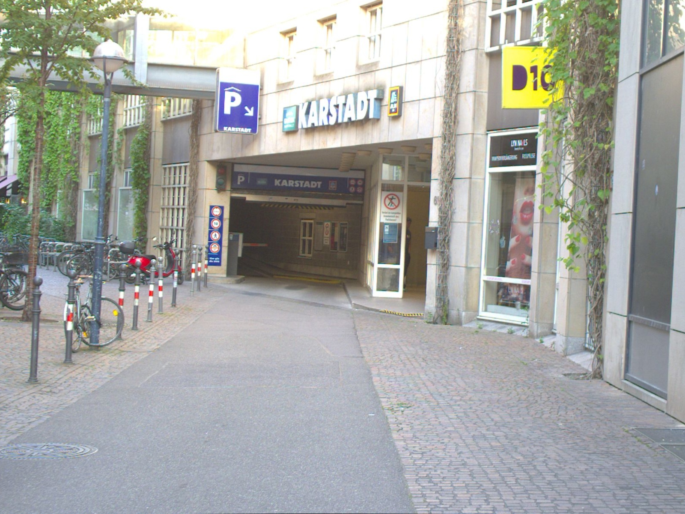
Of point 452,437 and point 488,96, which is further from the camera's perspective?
point 488,96

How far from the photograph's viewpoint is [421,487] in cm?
896

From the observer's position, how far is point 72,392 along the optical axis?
46.6ft

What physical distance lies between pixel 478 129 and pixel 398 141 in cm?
327

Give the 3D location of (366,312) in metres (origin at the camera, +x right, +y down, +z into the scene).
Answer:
(0.46, 1.05, 27.98)

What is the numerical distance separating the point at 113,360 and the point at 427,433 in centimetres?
745

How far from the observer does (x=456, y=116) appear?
83.4 ft

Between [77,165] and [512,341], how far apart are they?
34.9m

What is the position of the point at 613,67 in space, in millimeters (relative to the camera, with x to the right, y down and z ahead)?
(2948, -2047, 16027)

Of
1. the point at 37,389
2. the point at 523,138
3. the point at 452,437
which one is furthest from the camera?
the point at 523,138

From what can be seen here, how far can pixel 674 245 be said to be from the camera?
12.9 m

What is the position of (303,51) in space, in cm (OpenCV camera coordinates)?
(-91, -475, 3404)

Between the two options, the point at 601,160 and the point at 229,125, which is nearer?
the point at 601,160

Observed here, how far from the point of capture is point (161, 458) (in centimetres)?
997

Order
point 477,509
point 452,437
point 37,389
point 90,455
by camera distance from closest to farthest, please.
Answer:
point 477,509, point 90,455, point 452,437, point 37,389

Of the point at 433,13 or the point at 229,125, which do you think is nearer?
the point at 433,13

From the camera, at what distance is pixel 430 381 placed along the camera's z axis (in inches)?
609

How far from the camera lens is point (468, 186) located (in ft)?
82.8

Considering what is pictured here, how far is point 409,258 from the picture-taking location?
115ft

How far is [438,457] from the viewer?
1009cm

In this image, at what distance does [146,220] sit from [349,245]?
618cm

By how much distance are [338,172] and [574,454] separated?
29452mm

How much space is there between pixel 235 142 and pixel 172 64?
296 centimetres
